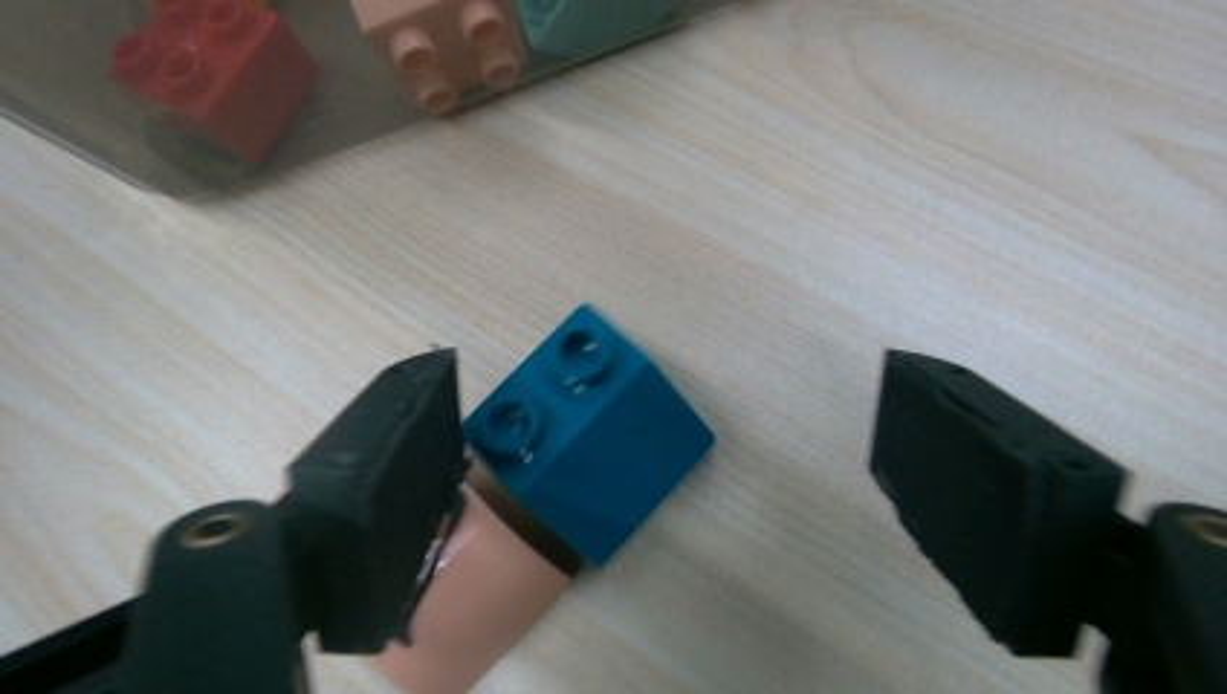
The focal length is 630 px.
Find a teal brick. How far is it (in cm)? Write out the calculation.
Pixel: (591, 432)
Endpoints: (516, 368), (655, 507)
Size in pixels = √((655 - 516)² + (507 - 368)²) = 197 px
Real size ≈ 3.5 cm
Distance from the camera = focal length × real size / size in pixels = 630 × 3.5 / 197 = 11.2 cm
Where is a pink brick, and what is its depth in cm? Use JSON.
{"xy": [470, 608], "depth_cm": 10.8}
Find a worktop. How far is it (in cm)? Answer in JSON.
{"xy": [930, 189], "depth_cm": 14.2}
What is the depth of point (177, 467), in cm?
14.0
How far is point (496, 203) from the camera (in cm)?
15.3
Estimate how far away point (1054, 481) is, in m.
0.061
